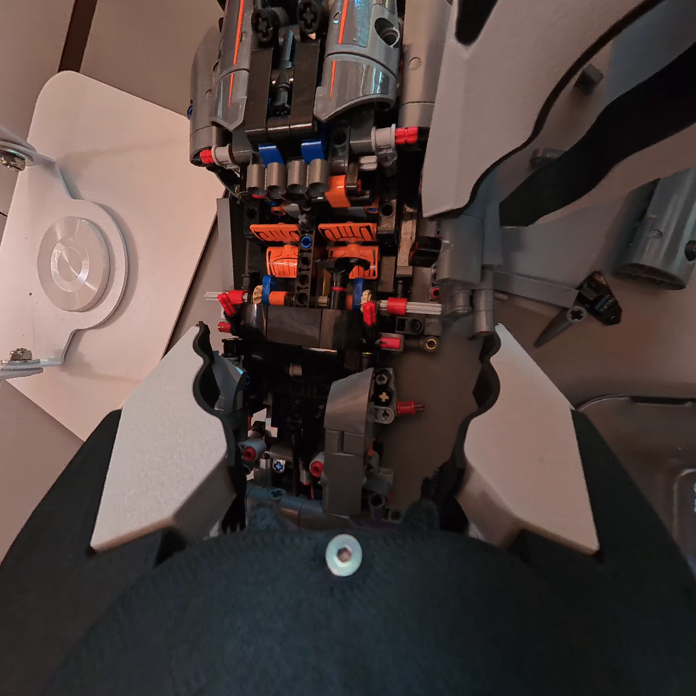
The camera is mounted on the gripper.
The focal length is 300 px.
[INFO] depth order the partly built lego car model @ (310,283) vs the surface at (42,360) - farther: The surface at (42,360).
